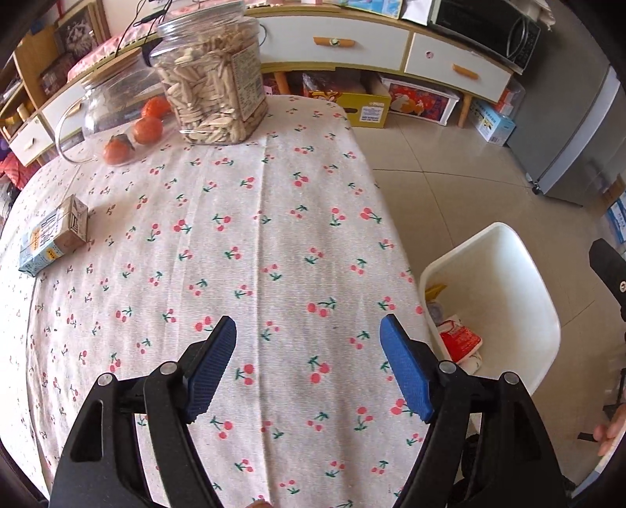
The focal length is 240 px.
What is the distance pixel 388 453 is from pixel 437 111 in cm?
109.0

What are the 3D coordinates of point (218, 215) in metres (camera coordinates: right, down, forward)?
(-0.075, -0.036, 0.188)

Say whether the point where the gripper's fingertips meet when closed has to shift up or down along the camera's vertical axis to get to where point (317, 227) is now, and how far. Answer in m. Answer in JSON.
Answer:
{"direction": "up", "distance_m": 0.059}

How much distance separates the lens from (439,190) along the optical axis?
2.089 ft

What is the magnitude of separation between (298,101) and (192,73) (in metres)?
0.152

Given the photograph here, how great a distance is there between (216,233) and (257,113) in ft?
0.493

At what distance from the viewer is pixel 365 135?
2.364 ft

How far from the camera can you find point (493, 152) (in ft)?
2.526

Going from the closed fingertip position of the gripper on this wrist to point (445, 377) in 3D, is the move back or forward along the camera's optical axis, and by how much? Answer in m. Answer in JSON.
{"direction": "back", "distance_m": 0.066}

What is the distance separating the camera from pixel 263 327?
15.3cm

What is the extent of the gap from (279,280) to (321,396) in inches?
3.28

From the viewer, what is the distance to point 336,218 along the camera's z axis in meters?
0.194

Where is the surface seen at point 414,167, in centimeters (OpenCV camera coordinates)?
(33.3, -28.9, 67.1)

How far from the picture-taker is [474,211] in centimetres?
61.5

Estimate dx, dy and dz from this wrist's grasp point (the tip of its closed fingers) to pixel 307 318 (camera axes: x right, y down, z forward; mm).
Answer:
(-1, 5, 26)

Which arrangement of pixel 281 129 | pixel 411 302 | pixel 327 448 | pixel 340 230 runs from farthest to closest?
pixel 281 129 > pixel 340 230 > pixel 411 302 > pixel 327 448

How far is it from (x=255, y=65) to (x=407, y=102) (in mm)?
825

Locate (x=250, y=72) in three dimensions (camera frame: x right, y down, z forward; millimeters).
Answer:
(-57, -184, 180)

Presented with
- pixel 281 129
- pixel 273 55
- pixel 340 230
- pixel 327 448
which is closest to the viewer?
pixel 327 448

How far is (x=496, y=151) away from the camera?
0.777m

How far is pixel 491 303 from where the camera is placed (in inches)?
13.30

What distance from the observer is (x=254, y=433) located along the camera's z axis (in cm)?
12.2

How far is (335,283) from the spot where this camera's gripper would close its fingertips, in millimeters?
47

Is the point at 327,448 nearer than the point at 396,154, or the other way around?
the point at 327,448

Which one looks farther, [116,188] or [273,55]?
[273,55]

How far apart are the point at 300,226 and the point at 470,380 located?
0.154 m
